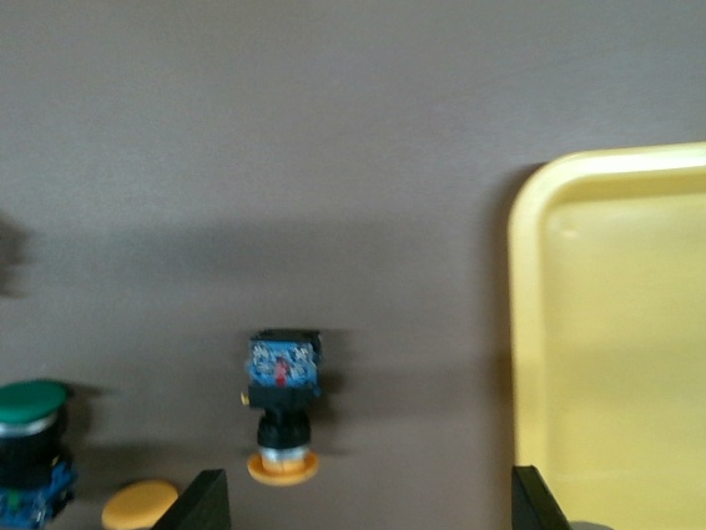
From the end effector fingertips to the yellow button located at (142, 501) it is 18.8cm.
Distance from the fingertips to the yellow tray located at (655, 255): 20.0cm.
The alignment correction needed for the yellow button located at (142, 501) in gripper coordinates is 13.8cm left and 6.9cm down.
